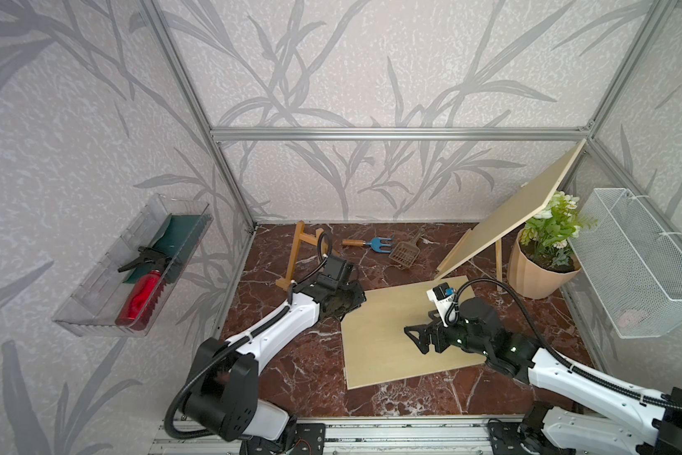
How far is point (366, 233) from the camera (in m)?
1.203
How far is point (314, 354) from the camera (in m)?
0.892
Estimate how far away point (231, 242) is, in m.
1.142
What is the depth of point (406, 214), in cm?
124.9
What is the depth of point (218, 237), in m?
1.049
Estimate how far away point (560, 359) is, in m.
0.529
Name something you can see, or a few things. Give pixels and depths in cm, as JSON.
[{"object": "blue garden fork", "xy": [376, 243], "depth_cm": 116.0}, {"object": "beige ribbed flower pot", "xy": [536, 270], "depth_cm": 86.9}, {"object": "green white-flowered plant", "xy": [552, 231], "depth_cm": 84.0}]
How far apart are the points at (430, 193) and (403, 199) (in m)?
0.107
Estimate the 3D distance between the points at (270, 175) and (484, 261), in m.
0.833
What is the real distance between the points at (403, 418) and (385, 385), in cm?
9.2
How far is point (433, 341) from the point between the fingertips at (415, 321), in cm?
9.6
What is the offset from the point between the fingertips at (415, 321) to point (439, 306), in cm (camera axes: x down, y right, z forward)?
-5.4, 4.7, -8.0
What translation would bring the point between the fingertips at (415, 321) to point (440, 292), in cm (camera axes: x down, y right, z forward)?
-8.6, 4.5, -9.6
